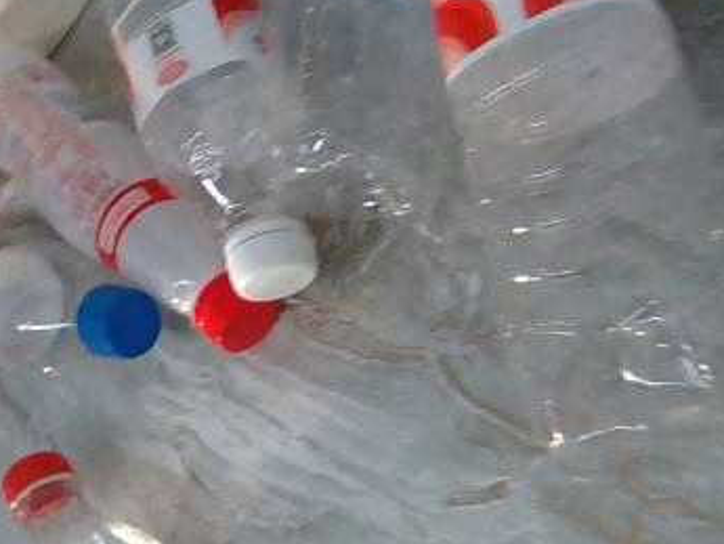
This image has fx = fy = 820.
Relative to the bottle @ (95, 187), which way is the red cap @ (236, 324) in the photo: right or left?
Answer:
right
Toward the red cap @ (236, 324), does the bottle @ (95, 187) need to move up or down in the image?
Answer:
down
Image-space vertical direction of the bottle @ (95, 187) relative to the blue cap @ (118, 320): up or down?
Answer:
up
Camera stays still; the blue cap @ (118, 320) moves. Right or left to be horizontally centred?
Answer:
right
